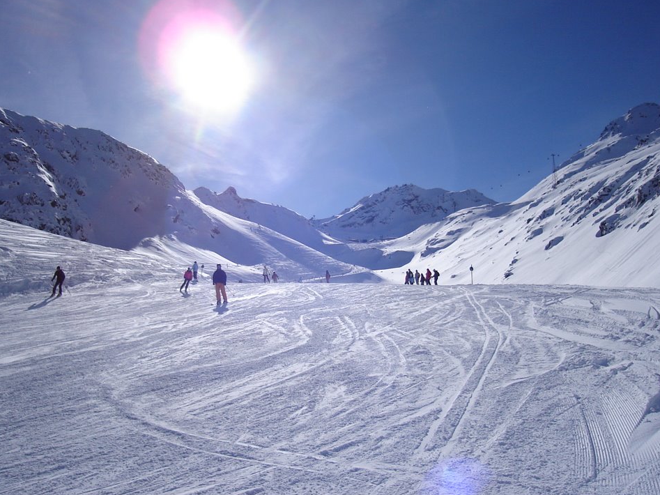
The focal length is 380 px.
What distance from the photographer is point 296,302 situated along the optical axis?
16332 millimetres

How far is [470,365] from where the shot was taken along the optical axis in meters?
6.32

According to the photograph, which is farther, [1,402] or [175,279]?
[175,279]

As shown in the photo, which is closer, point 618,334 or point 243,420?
point 243,420

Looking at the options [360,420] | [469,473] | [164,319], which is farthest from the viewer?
[164,319]

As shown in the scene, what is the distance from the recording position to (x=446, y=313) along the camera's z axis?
12020 mm

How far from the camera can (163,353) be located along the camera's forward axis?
24.9 feet

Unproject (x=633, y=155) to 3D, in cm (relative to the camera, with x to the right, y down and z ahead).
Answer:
(4806, -1444, 6113)

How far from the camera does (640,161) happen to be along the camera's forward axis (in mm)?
45352

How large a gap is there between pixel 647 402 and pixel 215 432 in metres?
5.06

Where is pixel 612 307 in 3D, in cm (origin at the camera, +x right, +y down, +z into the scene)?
(775, 167, 1055)

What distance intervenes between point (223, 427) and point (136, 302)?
548 inches

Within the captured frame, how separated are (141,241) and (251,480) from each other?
65.3 meters

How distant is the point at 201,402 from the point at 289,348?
9.92ft

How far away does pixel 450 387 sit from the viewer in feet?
17.5

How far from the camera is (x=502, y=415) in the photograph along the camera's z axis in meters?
4.36

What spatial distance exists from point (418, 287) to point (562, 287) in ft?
23.8

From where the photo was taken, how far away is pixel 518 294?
15.5 meters

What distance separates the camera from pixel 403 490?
3085mm

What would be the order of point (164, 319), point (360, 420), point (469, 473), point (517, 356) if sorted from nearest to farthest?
1. point (469, 473)
2. point (360, 420)
3. point (517, 356)
4. point (164, 319)

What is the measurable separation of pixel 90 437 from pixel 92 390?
167 cm

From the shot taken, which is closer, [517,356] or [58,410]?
[58,410]

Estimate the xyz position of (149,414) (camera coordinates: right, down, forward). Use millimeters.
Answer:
(-2244, 2077, 4610)
